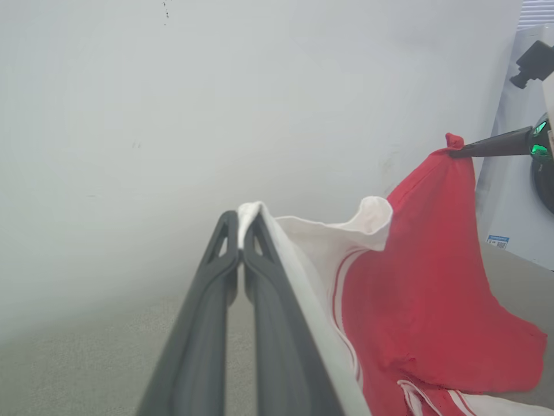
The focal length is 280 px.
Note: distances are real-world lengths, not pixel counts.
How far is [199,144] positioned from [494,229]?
120.3cm

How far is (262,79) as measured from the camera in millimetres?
614

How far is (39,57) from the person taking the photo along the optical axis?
0.430 m

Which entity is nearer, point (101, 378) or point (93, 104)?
point (101, 378)

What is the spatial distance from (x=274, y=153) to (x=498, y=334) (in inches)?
20.46

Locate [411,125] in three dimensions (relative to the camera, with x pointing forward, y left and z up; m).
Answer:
(0.854, -0.394, 0.242)

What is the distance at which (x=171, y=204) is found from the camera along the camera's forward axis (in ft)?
2.047

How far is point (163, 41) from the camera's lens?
506 mm

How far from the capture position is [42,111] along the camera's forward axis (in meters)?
0.459

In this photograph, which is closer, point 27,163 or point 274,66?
point 27,163

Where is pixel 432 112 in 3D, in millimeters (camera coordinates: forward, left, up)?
(870, -464, 287)

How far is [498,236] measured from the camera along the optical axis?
117.7cm

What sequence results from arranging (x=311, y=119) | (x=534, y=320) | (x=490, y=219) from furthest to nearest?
(x=490, y=219) > (x=311, y=119) > (x=534, y=320)

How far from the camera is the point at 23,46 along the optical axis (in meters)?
0.415

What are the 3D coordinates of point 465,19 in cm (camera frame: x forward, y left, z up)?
(79.0, -52.7, 52.6)

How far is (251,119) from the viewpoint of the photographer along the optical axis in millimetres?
637

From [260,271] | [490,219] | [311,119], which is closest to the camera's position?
[260,271]

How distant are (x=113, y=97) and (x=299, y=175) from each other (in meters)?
0.461

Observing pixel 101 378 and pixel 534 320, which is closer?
pixel 101 378

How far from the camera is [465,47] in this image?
0.830m

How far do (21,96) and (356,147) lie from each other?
755 mm

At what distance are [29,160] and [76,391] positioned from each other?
410mm

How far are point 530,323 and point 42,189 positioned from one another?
0.850m
